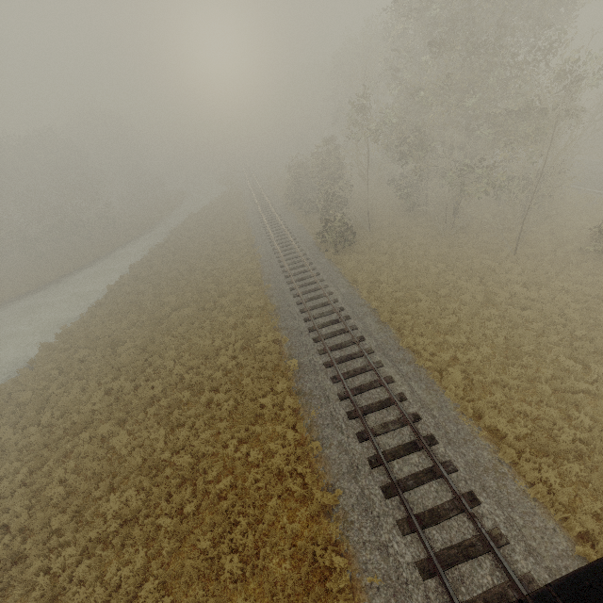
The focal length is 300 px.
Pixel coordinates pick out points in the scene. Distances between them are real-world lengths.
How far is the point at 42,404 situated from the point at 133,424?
6.71 m

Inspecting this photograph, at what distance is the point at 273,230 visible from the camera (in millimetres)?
31922

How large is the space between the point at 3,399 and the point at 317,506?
789 inches

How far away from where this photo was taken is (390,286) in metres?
19.8

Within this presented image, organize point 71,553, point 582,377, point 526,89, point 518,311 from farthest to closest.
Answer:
point 526,89, point 518,311, point 582,377, point 71,553

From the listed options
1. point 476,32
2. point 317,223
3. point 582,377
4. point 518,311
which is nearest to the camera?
point 582,377

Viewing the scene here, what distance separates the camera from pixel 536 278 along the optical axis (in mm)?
17219

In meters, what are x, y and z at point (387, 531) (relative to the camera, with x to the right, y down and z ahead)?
(2.49, 6.64, 8.70)

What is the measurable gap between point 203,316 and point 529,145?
76.5 ft

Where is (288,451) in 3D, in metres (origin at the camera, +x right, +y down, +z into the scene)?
(-0.50, 5.88, 11.79)

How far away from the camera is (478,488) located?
9.11 m

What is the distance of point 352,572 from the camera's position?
834 cm

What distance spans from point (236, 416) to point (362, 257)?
50.4 ft

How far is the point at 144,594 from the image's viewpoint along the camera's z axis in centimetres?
912

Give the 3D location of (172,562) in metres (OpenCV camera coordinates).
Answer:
(-4.12, 8.38, 9.66)

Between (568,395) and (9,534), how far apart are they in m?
21.3

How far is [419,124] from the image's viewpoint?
21.1 metres

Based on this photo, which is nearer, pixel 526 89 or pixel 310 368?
pixel 310 368

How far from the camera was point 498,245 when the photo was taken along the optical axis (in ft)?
70.4

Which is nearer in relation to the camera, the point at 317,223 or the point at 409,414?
the point at 409,414

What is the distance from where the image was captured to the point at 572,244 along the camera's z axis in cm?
1964

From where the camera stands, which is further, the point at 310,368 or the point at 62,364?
the point at 62,364

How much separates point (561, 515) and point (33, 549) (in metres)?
16.6
